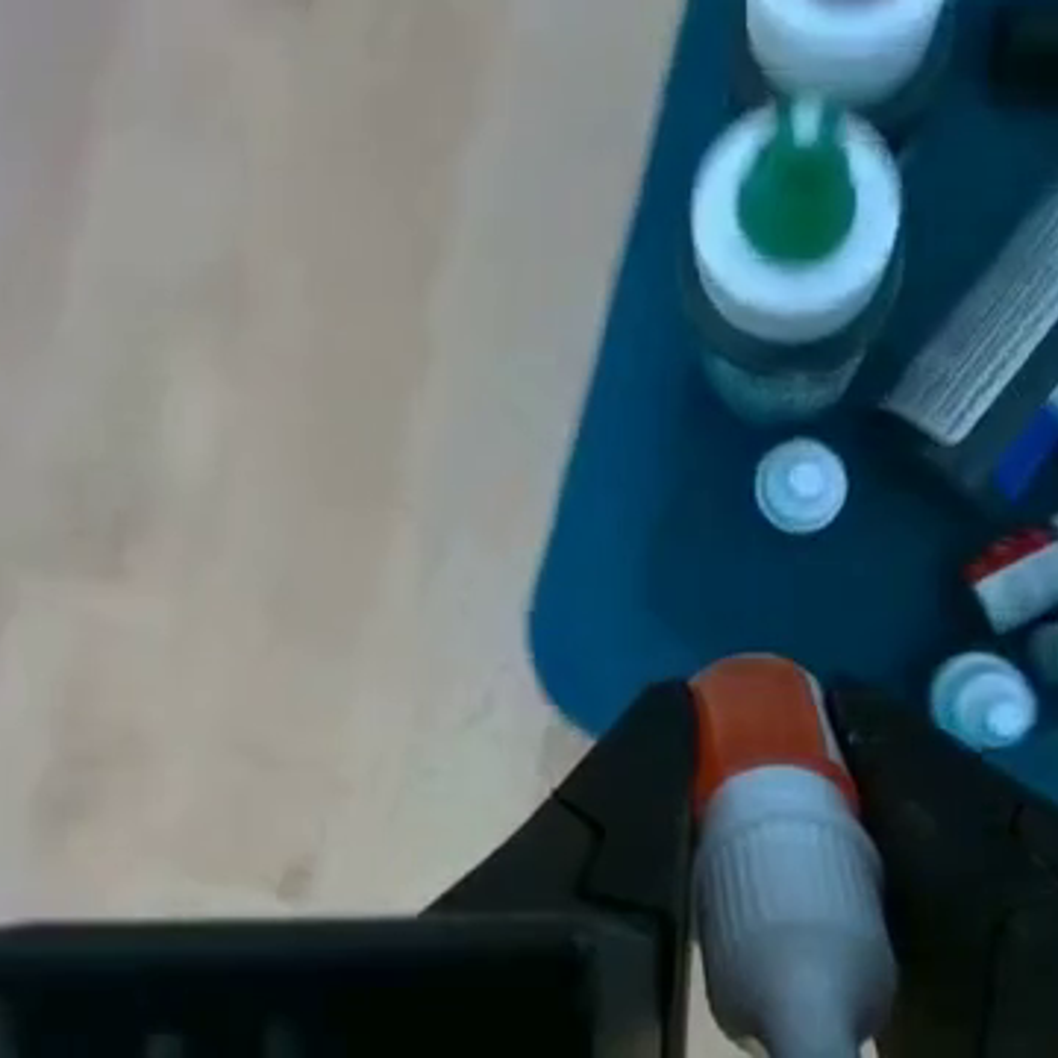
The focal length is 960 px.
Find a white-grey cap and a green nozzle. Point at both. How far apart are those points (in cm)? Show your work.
White-grey cap: pixel (768, 809), depth ≈ 7.4 cm
Green nozzle: pixel (794, 216), depth ≈ 13.6 cm
Difference across the image ≈ 6.8 cm
Depth difference = 13.6 − 7.4 = 6.2 cm
Total distance = √(difference across the image² + depth difference²) = √(6.8² + 6.2²) = 9.2 cm
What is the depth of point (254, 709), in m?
0.246
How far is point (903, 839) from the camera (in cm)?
7.3
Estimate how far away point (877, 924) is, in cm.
6.8
